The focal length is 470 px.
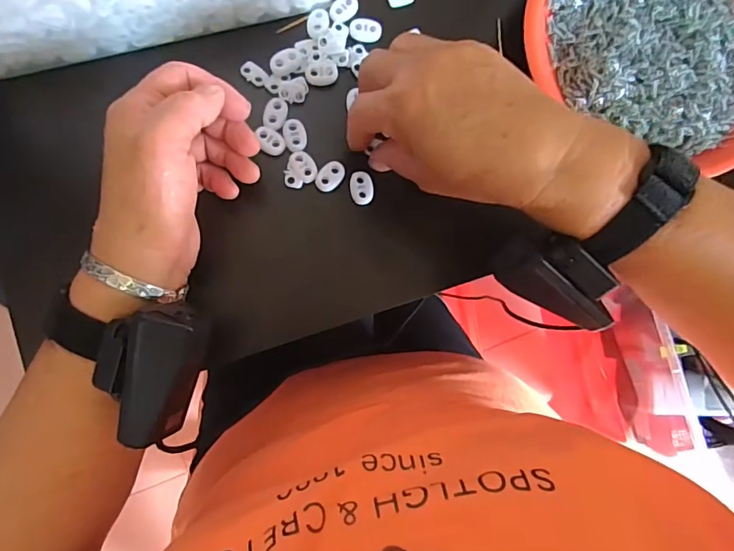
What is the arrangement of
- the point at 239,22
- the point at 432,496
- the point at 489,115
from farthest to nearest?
the point at 239,22, the point at 489,115, the point at 432,496

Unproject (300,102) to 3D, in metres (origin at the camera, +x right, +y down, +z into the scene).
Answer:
(-0.047, -0.120, 0.327)

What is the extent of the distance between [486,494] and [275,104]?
26.6cm

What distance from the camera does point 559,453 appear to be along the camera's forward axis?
0.226m

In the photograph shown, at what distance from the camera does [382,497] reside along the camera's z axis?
0.702 feet

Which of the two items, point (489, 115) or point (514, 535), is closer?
point (514, 535)

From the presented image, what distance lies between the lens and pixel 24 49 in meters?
0.276

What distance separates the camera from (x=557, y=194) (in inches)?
9.47

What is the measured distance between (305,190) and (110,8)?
0.154m

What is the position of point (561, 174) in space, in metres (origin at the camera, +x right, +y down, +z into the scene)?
(0.094, -0.049, 0.238)

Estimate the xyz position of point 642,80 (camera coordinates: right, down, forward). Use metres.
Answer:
(0.194, -0.138, 0.351)

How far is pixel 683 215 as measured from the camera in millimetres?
238

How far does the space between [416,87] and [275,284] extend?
15.7 cm

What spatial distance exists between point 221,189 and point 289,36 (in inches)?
4.96

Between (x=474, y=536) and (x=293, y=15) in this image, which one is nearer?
(x=474, y=536)

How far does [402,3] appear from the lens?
350 millimetres

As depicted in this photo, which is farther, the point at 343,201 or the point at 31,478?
the point at 343,201

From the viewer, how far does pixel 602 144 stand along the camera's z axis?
0.239 meters

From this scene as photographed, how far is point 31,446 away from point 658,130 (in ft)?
1.419

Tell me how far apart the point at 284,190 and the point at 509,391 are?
0.799 feet

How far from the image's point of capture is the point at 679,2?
14.05 inches

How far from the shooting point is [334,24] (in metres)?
0.334

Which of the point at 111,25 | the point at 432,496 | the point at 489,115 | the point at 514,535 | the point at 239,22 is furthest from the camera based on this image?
the point at 239,22
